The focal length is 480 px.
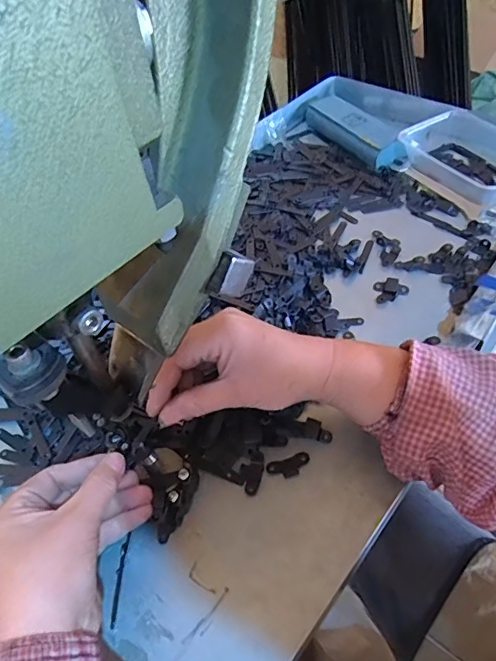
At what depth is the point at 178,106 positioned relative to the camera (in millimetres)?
215

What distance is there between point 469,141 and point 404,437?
49.8 cm

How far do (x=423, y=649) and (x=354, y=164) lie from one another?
0.57 metres

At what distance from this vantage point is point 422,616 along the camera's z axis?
1.562 feet

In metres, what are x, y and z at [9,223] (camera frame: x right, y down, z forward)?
(-0.074, -0.033, 0.153)

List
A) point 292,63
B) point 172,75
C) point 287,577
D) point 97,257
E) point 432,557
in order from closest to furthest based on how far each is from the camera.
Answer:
point 97,257
point 172,75
point 287,577
point 432,557
point 292,63

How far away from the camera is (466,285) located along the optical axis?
479 mm

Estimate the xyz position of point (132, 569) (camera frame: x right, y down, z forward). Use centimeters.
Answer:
(-8.1, 16.9, 33.5)

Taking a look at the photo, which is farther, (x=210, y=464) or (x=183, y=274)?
(x=210, y=464)

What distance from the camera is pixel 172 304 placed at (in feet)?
0.79

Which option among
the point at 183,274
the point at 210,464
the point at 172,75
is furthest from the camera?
the point at 210,464

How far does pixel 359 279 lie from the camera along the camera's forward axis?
501 millimetres

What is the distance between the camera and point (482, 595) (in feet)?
1.51

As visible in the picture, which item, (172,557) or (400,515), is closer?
(172,557)

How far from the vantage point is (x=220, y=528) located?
34.9 cm

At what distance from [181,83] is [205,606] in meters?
0.31

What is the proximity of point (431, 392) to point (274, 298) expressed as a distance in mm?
193

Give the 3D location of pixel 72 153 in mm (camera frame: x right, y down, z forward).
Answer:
(-56, -56, 157)

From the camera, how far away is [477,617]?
45.3 cm

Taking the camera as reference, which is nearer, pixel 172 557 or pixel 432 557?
pixel 172 557

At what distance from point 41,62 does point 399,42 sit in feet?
5.09

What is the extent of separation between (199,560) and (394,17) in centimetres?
150.6

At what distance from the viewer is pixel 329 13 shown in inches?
54.86
